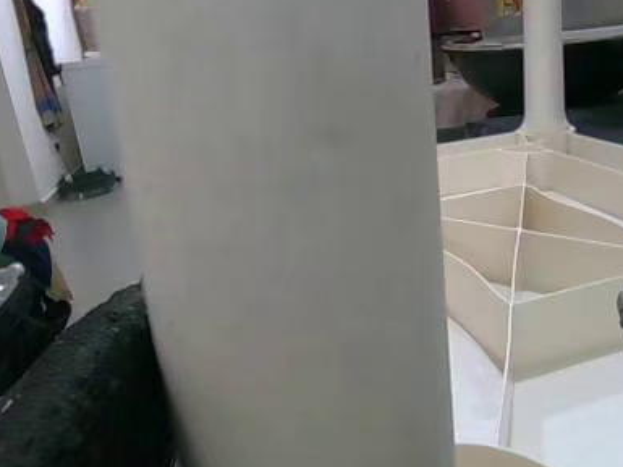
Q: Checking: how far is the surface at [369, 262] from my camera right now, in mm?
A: Around 72 mm.
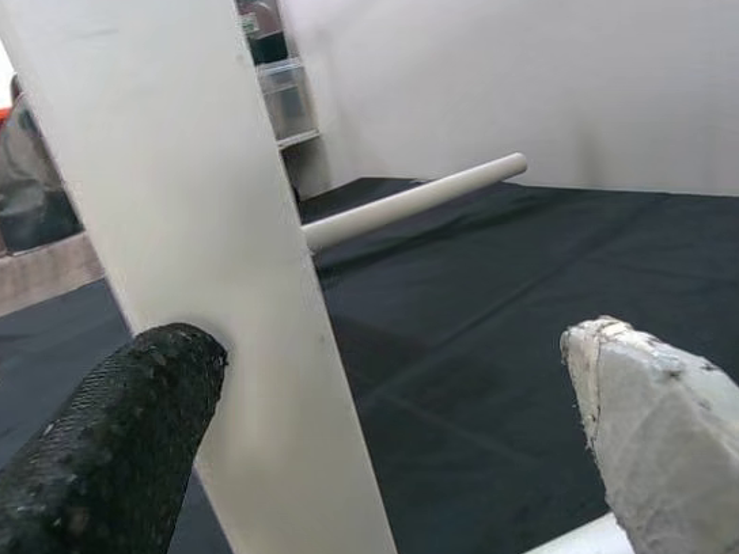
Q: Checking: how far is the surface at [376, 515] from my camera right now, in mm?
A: Around 123 mm.
